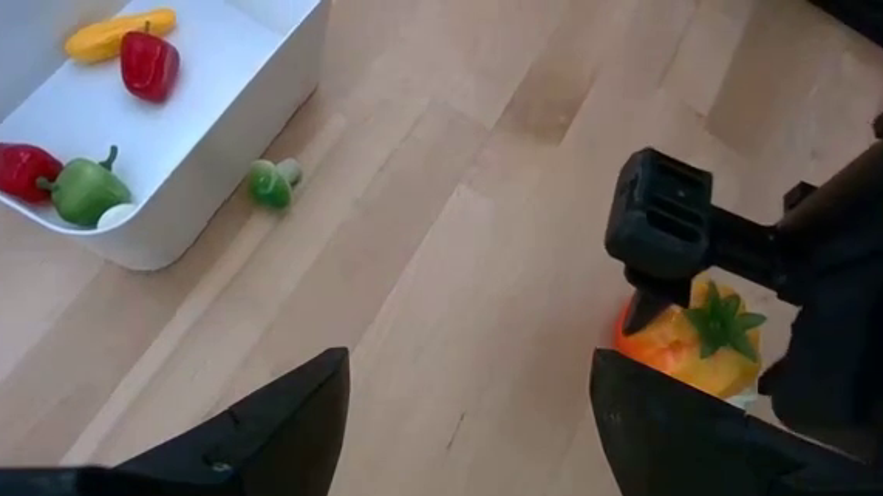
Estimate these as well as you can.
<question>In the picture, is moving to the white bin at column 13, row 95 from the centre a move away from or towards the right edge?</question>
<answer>away from</answer>
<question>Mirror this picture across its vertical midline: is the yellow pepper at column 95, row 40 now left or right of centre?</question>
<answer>right</answer>
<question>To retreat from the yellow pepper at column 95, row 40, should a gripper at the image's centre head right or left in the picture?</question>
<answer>right</answer>
